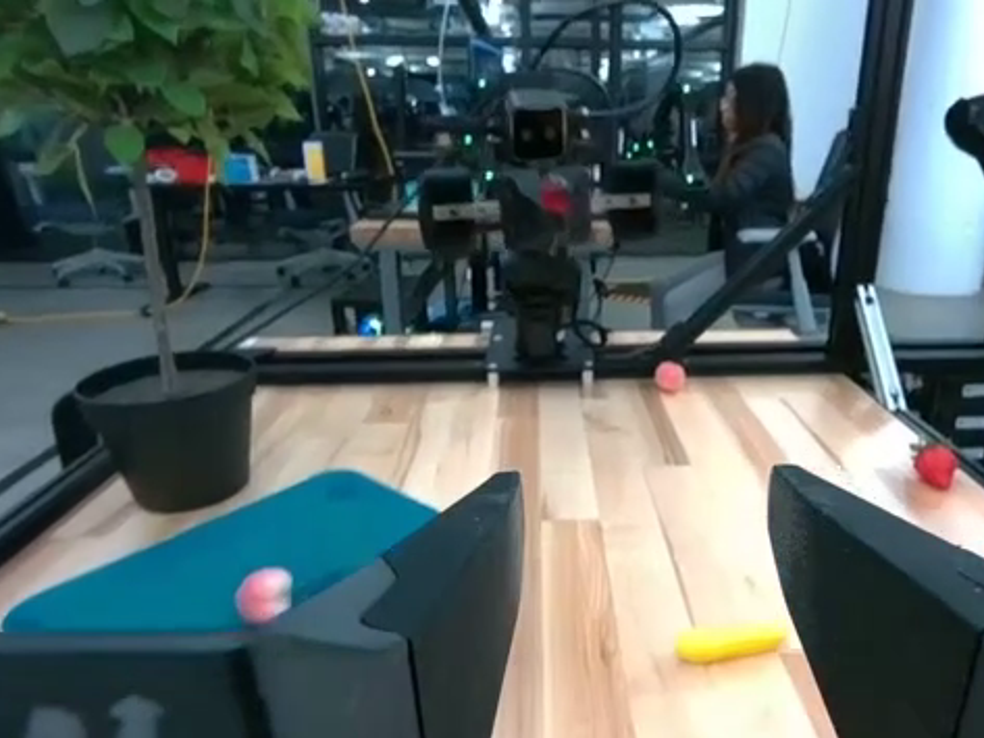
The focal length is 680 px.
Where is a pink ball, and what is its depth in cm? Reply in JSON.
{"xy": [267, 585], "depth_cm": 38.9}
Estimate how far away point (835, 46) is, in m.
4.035
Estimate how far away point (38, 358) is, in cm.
331.2
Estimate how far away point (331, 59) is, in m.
4.152
